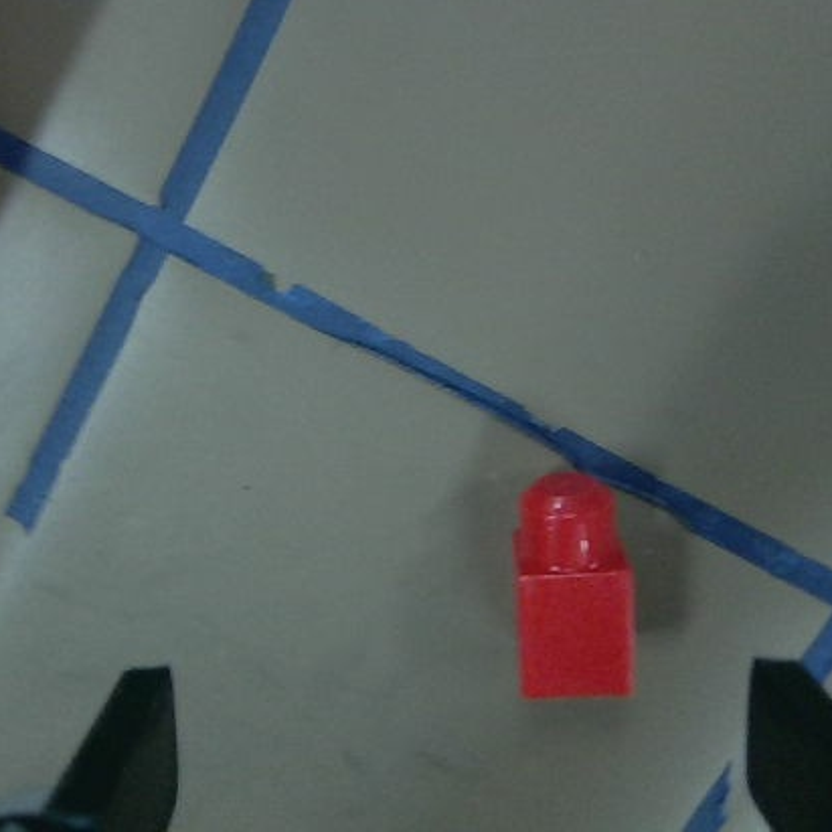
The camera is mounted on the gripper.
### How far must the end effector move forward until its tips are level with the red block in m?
0.092

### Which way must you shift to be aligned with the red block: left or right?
right

